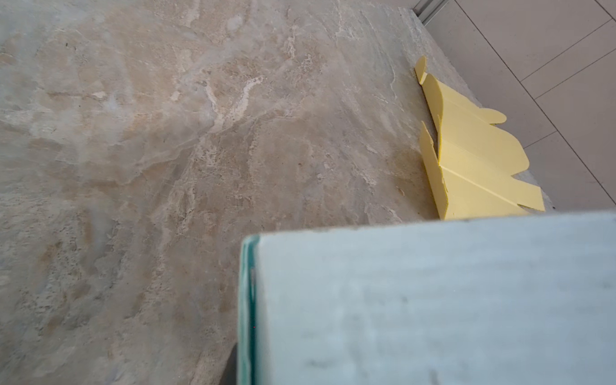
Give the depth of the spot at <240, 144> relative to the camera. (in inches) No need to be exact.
about 9 in
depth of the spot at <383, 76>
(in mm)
about 435 mm
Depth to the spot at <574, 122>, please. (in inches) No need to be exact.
about 23 in
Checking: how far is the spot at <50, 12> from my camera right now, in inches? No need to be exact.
about 8 in
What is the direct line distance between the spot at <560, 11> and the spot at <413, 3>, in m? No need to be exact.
about 0.23 m
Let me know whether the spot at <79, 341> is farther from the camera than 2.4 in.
yes
